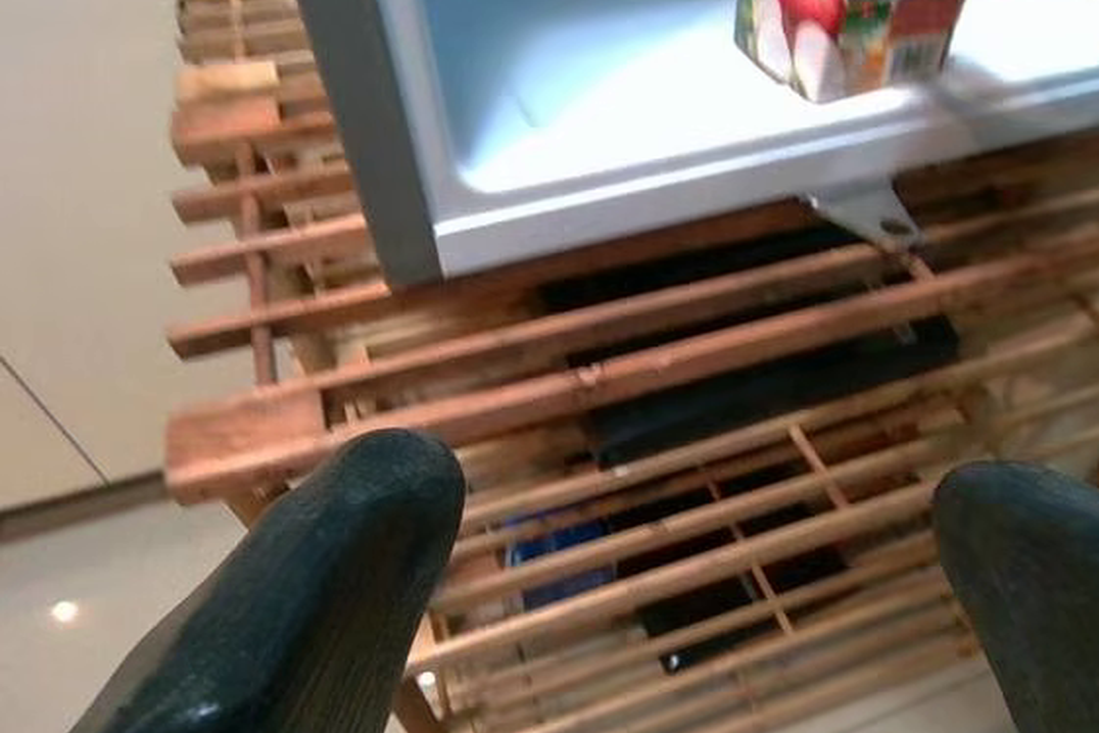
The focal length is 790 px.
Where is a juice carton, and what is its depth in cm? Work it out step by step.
Pixel: (853, 8)
Opposite edges: (735, 21), (956, 21)
Apparent size = 956 − 735 = 221 px
True size ≈ 9.5 cm
Distance from the camera = focal length × true size / apparent size = 790 × 9.5 / 221 = 34.0 cm
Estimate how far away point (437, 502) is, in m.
0.094
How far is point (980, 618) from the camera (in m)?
0.094
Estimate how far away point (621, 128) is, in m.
0.322
